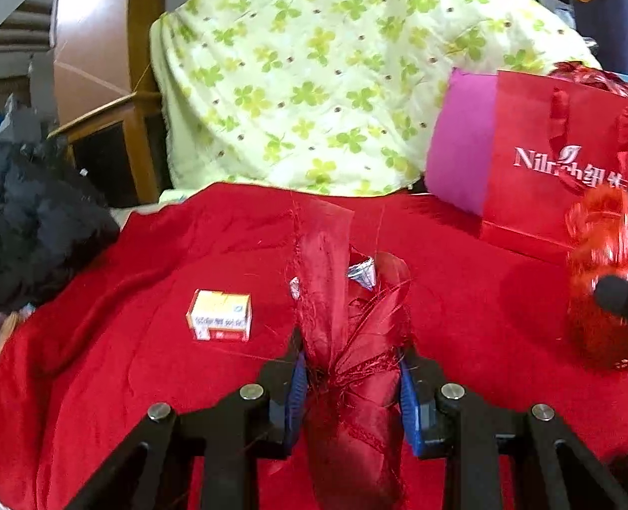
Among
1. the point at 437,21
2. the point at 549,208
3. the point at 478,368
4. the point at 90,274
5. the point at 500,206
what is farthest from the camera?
the point at 437,21

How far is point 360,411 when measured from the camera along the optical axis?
8.7cm

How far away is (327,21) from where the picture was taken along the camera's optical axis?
0.861m

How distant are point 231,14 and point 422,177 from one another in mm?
930

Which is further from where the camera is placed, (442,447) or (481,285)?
(481,285)

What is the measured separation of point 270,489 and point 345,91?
3.588ft

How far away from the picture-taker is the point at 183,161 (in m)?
1.046

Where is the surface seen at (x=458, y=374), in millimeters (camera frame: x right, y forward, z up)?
(156, 292, -133)

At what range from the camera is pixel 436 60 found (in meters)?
0.713

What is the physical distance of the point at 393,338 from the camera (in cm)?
9.8

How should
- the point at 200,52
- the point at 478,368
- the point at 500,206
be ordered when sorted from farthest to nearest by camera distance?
the point at 200,52, the point at 500,206, the point at 478,368

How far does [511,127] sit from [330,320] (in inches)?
20.08

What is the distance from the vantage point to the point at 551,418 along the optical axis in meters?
0.053

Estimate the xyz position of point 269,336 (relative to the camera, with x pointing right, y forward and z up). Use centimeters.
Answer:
(-6.2, 40.0, -10.9)

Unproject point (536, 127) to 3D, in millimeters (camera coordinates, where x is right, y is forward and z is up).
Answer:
(359, 374, 213)

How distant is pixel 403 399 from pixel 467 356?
0.283 metres

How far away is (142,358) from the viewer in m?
0.374

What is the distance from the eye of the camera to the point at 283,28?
34.24 inches

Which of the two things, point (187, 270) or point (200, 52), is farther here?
point (200, 52)

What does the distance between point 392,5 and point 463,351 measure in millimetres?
1121

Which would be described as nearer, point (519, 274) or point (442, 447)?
point (442, 447)

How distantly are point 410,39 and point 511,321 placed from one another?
851mm

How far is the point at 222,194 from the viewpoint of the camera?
734 mm
